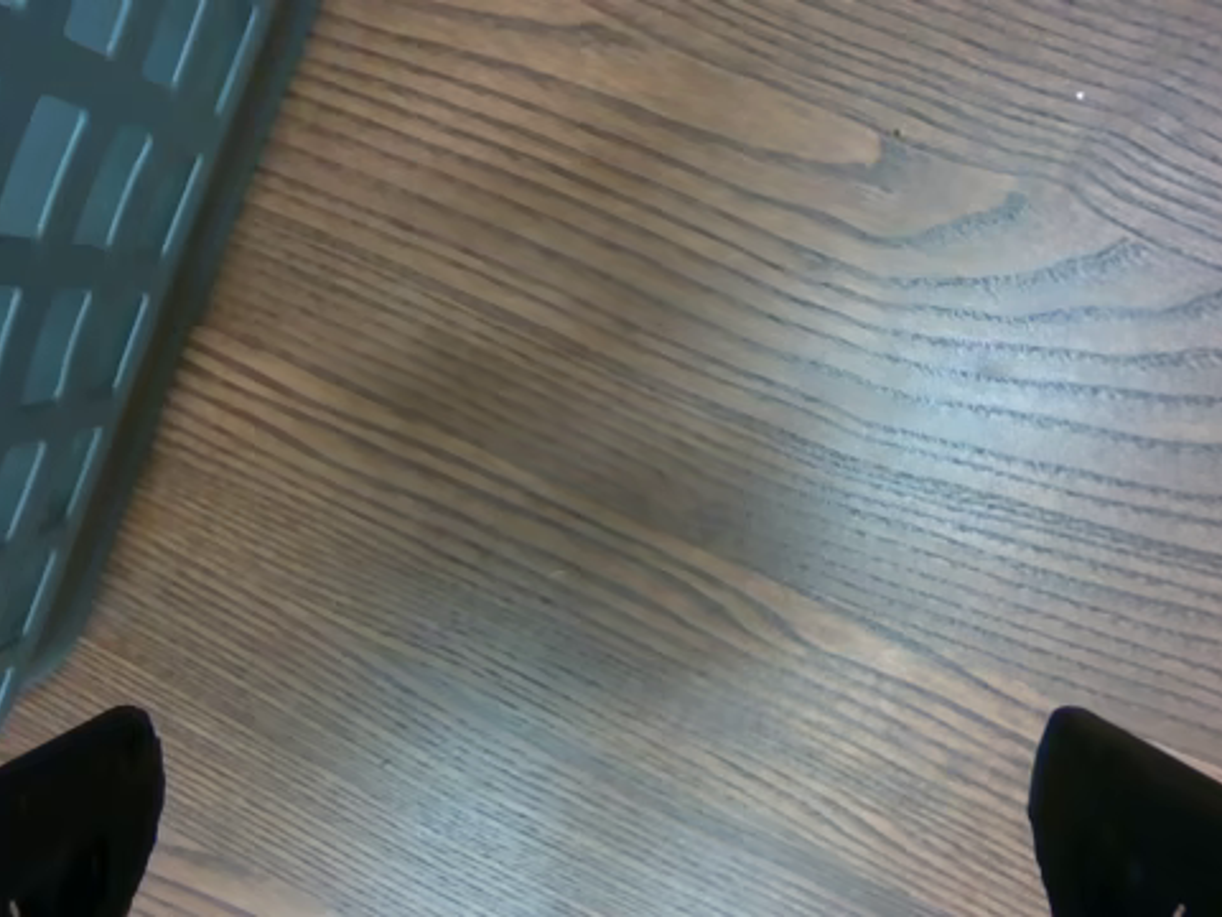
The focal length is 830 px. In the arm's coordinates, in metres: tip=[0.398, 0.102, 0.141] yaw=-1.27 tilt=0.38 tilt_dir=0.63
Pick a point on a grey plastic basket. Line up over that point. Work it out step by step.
Grey plastic basket: at (16, 138)
Going straight down, the gripper lands at: (646, 528)
Gap right in the picture ≈ -0.105 m
Gap up in the picture ≈ 0.084 m
Picture right, in the arm's axes = (cos(yaw), sin(yaw)) = (cos(-1.27), sin(-1.27)) = (0.296, -0.955)
Picture up, in the arm's axes = (-sin(yaw), cos(yaw)) = (0.955, 0.296)
Move = gap right × picture right + gap up × picture up = -0.105 × (0.296, -0.955) + 0.084 × (0.955, 0.296) = (0.049, 0.125) m
Target = tip + move = (0.398, 0.102) + (0.049, 0.125) = (0.447, 0.227) m
Distance to move = √(0.049² + 0.125²) = 0.134 m
Lined up before moving (within 0.02 m)? 0.134 ≥ 0.02, so no
